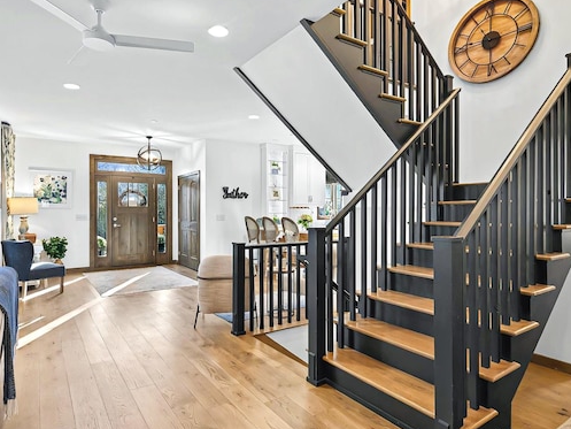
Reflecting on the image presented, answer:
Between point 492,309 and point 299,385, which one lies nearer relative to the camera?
point 492,309

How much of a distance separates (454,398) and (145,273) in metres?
6.71

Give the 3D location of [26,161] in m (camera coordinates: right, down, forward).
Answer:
(-4.93, -1.01, 7.27)

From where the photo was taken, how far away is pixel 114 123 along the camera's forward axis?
6.20 meters

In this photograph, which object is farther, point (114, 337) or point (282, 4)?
point (114, 337)

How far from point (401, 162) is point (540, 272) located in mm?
1187

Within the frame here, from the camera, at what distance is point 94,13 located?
2.75 m

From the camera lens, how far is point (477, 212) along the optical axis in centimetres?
205

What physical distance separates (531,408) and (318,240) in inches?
66.2

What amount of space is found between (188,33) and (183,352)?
2.66 m

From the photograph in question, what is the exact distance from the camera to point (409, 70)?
372cm

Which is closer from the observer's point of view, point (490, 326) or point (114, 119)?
point (490, 326)

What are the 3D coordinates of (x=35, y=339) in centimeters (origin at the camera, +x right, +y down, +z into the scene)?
(-239, 119, 364)

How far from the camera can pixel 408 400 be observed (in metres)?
2.16

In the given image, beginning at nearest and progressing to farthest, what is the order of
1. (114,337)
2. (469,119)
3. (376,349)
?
(376,349) < (114,337) < (469,119)

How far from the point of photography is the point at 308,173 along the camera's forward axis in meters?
8.54

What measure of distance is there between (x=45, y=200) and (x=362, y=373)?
23.7ft

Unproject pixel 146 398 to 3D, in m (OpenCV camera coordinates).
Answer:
(-0.92, 1.21, 2.55)

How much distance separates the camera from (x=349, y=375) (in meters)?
2.57

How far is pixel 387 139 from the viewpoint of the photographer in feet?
12.9

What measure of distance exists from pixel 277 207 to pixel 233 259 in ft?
14.3

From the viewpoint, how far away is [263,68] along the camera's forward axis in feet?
12.8

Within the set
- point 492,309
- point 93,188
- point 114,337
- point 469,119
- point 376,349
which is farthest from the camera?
point 93,188
